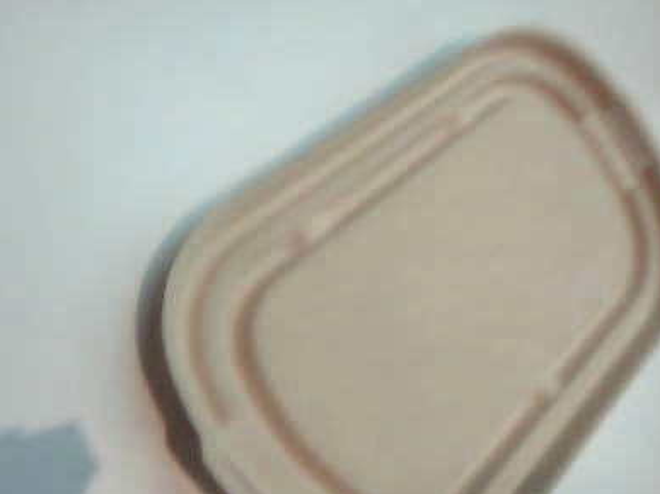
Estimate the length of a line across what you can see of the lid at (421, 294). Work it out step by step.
True span ≈ 12.4 cm
Edges: (323, 142), (546, 488)
Apparent span = sqrt((546 - 323)^2 + (488 - 142)^2) = 412 px
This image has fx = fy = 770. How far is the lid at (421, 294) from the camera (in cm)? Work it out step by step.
Distance from the camera = focal length * true span / apparent span = 770 * 12.4 / 412 = 23.2 cm
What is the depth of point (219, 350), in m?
0.197
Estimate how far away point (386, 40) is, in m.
0.254
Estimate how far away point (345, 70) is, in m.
0.243
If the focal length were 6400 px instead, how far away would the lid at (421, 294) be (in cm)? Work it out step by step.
Distance from the camera = focal length * true span / apparent span = 6400 * 12.4 / 412 = 192.6 cm
